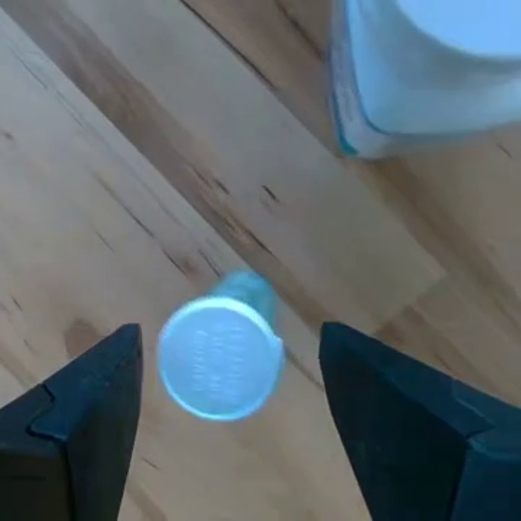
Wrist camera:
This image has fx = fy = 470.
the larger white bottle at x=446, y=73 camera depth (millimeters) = 74
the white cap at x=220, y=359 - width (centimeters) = 3
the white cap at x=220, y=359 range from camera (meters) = 0.10
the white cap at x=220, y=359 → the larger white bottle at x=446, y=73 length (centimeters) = 7
